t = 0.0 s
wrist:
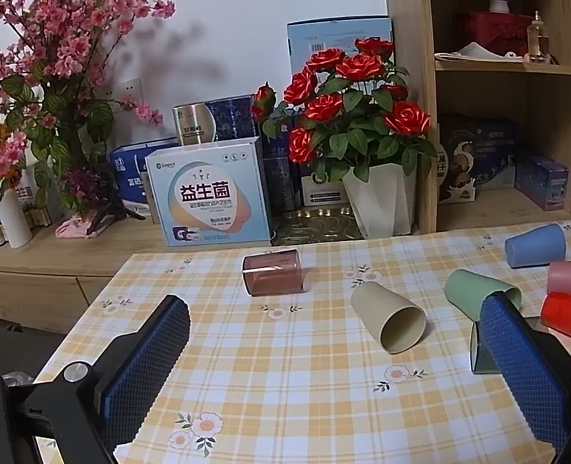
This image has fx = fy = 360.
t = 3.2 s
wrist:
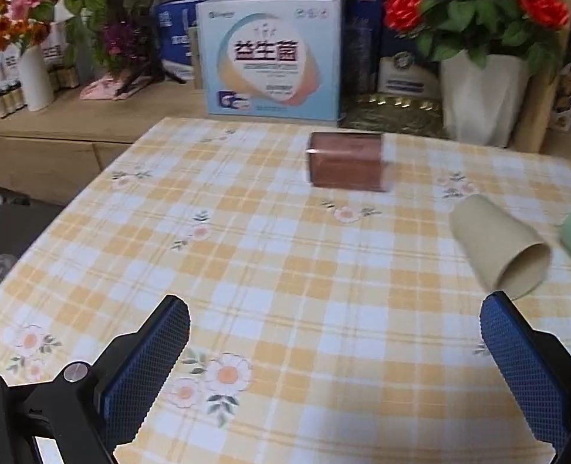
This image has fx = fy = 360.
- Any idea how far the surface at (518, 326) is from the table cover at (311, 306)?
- roughly 244 mm
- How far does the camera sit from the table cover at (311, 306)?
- roughly 321 mm
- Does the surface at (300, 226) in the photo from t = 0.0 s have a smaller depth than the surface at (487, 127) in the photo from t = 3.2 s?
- no
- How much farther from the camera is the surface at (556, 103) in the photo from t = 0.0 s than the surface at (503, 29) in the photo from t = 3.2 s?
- 331 mm
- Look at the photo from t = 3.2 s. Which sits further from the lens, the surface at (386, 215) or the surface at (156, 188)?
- the surface at (156, 188)
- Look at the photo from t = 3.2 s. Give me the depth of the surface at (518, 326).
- roughly 83 mm
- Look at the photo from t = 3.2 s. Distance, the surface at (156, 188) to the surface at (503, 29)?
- roughly 521 mm
